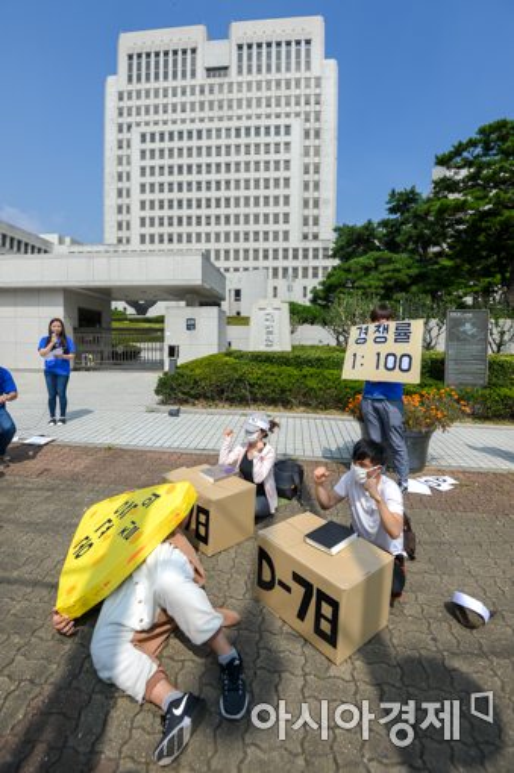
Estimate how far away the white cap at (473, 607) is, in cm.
258.4
